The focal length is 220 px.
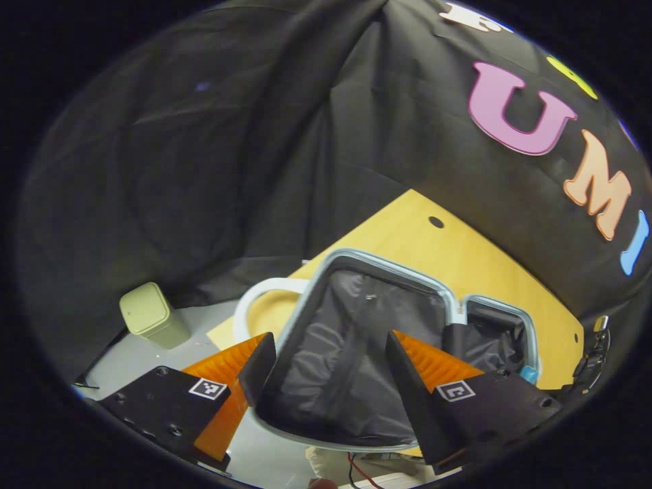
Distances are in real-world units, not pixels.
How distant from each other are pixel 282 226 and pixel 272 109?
532 millimetres

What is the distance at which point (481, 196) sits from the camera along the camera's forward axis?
0.548m

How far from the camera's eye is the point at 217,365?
8.7 cm

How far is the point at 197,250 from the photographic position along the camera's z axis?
65.7cm

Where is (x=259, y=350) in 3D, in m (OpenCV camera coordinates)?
(-0.041, 0.072, 0.111)

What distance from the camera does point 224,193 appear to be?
59.0cm

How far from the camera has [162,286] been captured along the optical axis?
0.664 meters

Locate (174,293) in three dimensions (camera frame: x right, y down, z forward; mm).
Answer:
(-650, 231, 748)

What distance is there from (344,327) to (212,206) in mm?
555

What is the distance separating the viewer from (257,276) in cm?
95.4

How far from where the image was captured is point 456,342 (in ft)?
0.751

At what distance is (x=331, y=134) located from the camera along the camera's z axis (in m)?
0.695

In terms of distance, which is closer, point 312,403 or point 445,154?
point 312,403

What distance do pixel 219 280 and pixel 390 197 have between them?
81.7 centimetres

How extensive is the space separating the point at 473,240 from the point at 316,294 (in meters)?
0.562

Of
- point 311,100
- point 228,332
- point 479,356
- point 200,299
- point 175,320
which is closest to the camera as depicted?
point 228,332

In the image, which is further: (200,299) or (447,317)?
(200,299)
